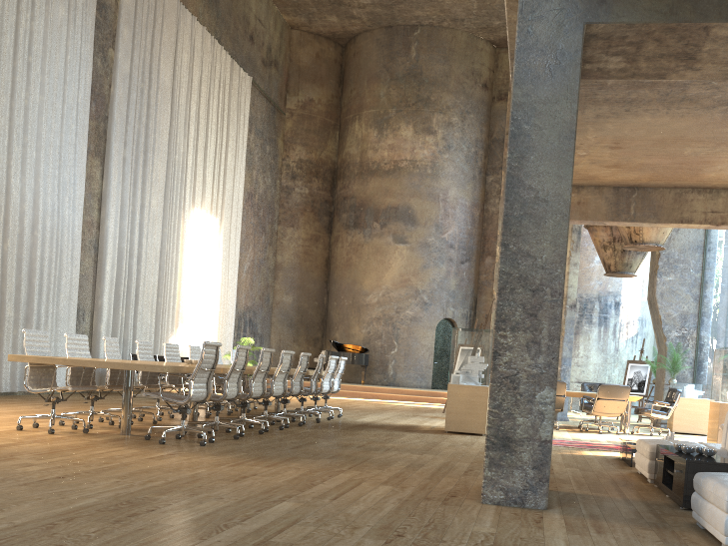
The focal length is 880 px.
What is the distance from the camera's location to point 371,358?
1084 inches

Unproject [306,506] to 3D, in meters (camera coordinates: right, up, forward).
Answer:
(-0.35, -1.42, 5.22)

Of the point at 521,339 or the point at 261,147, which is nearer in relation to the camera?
the point at 521,339

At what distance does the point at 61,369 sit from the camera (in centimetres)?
1560

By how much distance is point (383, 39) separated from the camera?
1133 inches

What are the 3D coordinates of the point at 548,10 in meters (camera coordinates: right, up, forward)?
(1.24, 1.74, 6.19)

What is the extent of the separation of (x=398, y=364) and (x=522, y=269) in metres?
21.5

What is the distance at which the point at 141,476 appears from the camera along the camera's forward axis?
19.7ft

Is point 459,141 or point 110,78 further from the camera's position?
point 459,141

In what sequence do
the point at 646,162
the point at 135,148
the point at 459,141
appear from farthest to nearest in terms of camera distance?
1. the point at 459,141
2. the point at 135,148
3. the point at 646,162

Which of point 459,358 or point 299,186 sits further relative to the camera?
point 459,358

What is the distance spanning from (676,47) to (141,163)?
13862mm

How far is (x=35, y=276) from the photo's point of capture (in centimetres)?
1460

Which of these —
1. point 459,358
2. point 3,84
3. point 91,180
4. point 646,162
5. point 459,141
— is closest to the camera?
point 646,162

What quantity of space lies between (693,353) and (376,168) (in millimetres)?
12458

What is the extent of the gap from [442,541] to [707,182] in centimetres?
992

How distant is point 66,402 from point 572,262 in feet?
36.9

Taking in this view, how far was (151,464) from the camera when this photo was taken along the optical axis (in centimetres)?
670

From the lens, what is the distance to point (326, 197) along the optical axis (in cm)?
2989

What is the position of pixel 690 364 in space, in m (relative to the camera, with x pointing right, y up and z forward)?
(7.11, -2.00, 19.11)

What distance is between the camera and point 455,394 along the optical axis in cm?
1269

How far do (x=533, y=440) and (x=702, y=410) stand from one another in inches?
495

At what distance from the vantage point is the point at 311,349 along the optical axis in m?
29.2
